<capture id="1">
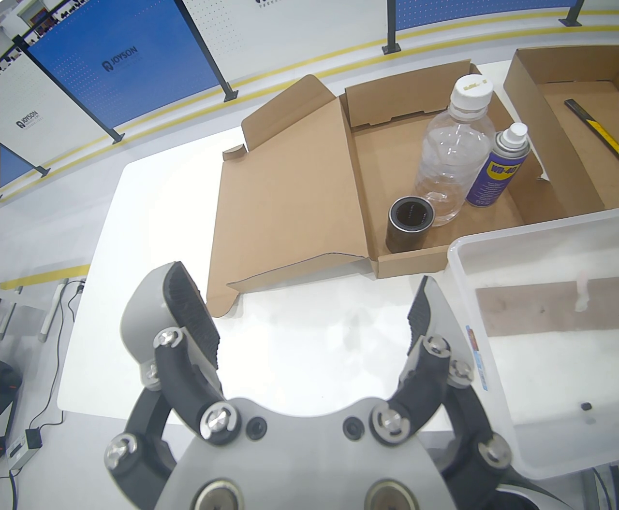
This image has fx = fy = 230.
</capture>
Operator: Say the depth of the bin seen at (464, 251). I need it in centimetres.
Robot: 23.0
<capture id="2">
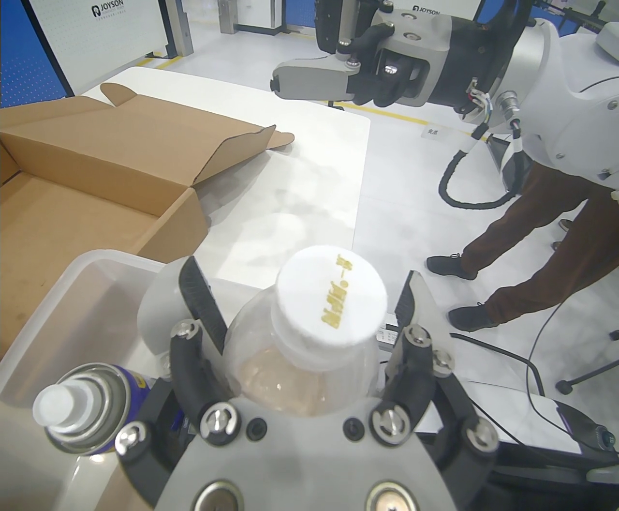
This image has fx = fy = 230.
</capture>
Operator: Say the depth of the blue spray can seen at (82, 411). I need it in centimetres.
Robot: 9.1
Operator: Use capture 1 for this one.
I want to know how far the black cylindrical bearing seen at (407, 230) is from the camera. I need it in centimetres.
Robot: 25.9
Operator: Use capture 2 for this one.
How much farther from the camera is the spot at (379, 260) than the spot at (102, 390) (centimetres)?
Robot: 108.7
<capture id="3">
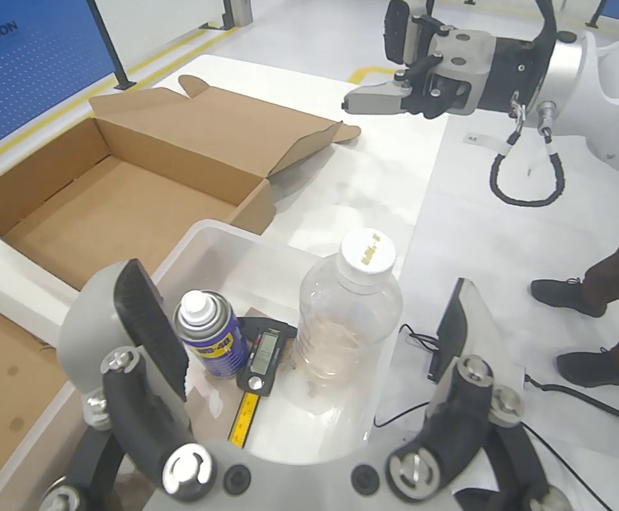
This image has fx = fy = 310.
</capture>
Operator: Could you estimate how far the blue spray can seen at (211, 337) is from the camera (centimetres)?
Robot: 21.3
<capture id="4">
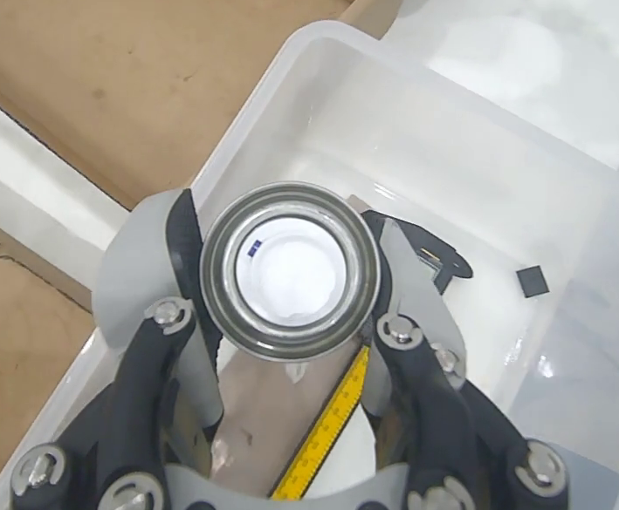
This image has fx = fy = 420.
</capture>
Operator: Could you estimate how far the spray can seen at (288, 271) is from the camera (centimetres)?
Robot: 9.8
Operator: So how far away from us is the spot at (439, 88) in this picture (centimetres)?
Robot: 16.9
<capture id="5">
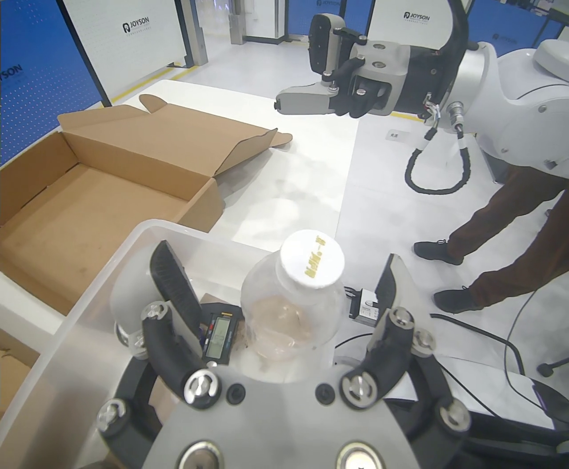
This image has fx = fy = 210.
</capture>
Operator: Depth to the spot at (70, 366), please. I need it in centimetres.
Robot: 15.2
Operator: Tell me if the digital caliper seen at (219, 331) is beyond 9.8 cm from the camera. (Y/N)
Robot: Y.
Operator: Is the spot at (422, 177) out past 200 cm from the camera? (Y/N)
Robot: N.
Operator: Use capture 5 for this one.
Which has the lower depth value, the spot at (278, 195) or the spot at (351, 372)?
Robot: spot at (351, 372)
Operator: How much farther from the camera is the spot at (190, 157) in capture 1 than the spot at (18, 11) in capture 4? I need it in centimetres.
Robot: 28.8
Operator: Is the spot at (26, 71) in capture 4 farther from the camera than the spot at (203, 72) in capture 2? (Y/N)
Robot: N.
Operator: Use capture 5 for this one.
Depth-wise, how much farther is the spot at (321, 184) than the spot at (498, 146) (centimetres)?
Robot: 21.1
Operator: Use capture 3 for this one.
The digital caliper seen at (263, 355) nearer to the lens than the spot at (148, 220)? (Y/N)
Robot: Y.
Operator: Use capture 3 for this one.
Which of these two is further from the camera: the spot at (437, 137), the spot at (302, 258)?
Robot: spot at (437, 137)
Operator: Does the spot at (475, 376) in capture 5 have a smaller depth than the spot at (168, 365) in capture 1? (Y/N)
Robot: N.
